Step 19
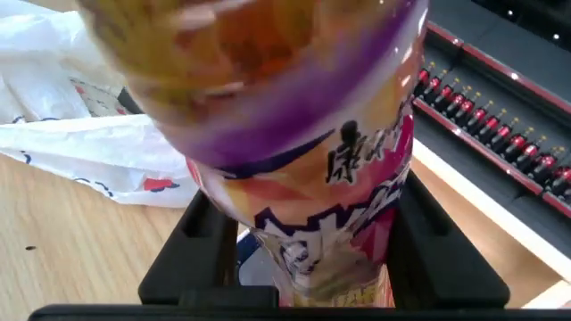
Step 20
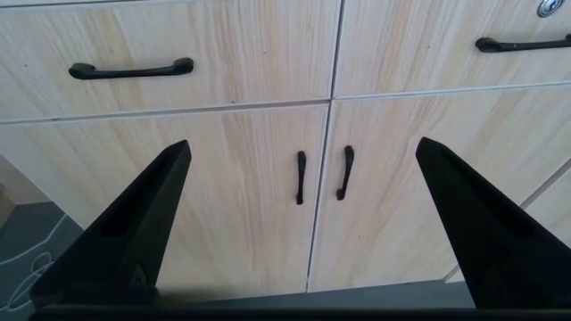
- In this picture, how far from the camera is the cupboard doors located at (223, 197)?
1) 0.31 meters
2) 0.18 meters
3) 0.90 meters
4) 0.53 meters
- 4
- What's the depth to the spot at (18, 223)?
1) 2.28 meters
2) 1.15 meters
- 2
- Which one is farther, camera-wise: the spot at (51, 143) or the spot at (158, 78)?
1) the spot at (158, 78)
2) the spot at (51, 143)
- 2
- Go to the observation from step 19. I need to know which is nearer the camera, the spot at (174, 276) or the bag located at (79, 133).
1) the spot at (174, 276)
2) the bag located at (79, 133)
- 1
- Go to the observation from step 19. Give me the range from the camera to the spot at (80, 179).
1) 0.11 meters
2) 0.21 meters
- 2
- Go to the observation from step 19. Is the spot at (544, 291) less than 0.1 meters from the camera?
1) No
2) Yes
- 1
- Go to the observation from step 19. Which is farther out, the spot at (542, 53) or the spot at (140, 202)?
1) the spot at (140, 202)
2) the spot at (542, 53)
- 2
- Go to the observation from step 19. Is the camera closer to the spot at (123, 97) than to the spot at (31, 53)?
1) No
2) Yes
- 1
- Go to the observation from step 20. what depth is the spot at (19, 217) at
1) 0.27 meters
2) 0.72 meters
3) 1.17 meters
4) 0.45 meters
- 3
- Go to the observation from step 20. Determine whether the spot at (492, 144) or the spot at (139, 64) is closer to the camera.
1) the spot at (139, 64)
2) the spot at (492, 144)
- 1
